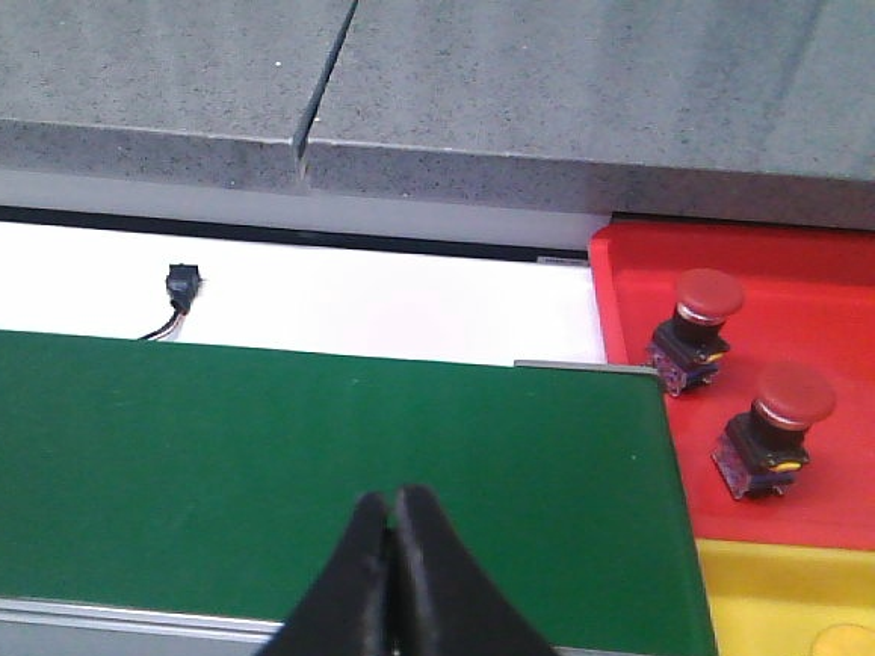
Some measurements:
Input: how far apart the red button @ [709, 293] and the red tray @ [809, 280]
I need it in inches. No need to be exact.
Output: About 7 in apart.
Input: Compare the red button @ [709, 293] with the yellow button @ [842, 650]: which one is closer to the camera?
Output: The yellow button is closer to the camera.
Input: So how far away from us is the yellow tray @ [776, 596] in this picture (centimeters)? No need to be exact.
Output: Roughly 38 cm from the viewpoint.
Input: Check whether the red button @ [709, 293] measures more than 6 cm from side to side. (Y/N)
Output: N.
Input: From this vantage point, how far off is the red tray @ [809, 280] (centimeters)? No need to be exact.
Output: It's about 54 cm away.
